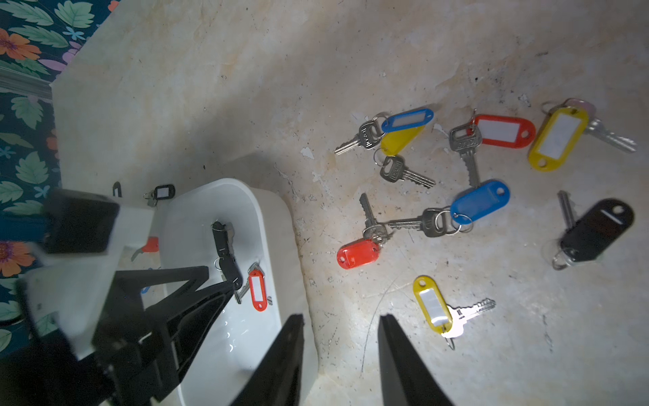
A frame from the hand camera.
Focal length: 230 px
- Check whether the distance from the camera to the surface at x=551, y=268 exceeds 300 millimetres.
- nope
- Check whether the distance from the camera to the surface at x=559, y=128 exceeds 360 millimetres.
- nope
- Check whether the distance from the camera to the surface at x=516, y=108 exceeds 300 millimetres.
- nope
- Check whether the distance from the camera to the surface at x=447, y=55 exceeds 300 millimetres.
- nope
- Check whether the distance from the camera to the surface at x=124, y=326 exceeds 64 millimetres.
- yep
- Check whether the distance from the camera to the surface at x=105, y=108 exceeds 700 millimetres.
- nope
